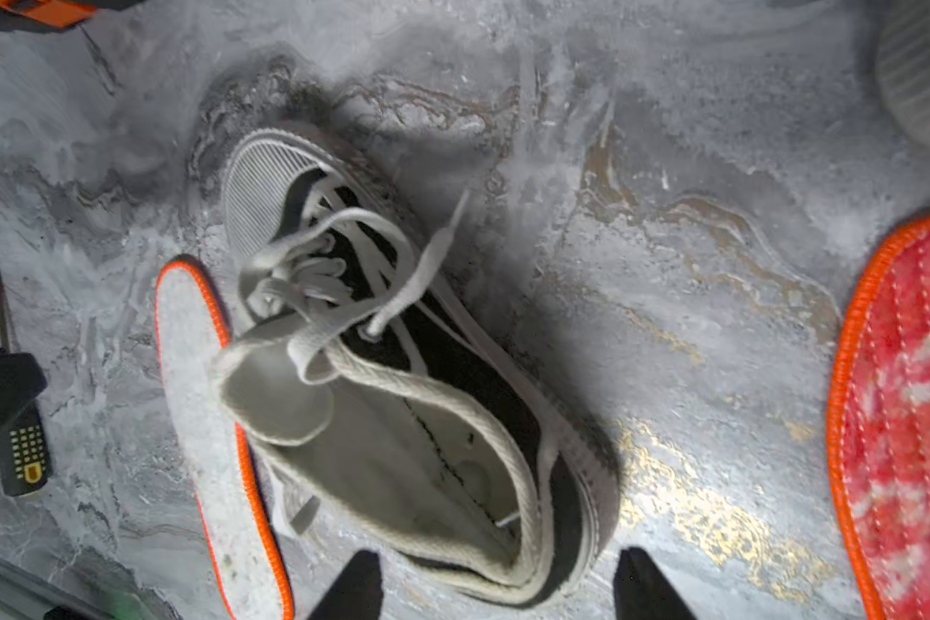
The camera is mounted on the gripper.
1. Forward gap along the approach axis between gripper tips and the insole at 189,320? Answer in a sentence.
To be level with the insole at 189,320, the gripper must still advance 211 millimeters.
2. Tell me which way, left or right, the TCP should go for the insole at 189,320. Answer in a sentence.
Relative to the end effector, the insole at 189,320 falls on the left.
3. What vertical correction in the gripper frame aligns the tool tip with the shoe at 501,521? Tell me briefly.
Shift 82 millimeters down.
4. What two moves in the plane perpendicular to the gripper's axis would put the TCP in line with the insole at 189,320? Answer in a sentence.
Move the gripper 204 millimeters to the left and 61 millimeters down.
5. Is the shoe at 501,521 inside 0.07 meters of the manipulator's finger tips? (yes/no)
no
